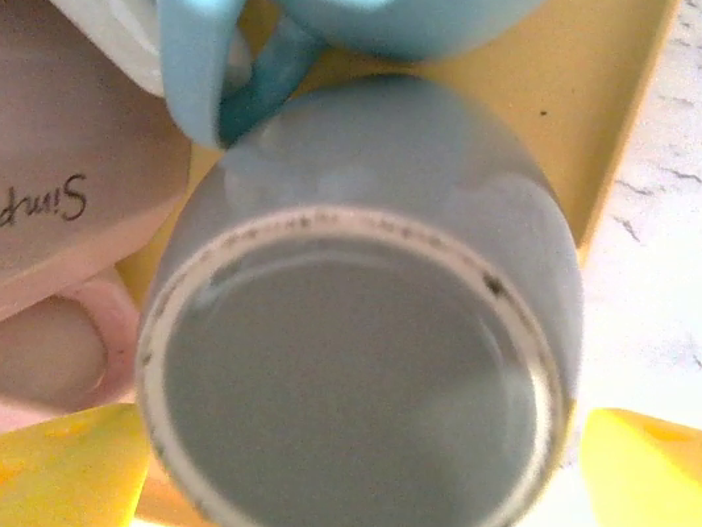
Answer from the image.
Horizontally, the yellow tray @ (597, 70) is offset from the gripper to the right.
Only counting the approach direction, the yellow tray @ (597, 70) is forward of the fingertip plane by 7.8 centimeters.
